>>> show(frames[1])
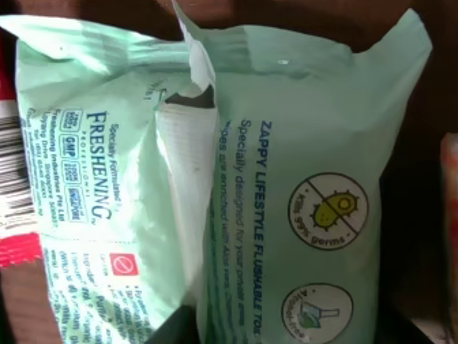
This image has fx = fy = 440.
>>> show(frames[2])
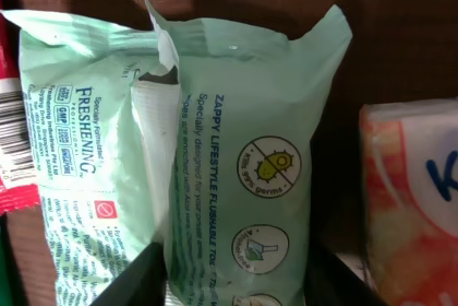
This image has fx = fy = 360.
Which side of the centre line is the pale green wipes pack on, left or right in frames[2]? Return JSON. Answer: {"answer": "left"}
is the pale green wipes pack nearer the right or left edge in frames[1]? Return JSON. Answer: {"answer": "left"}
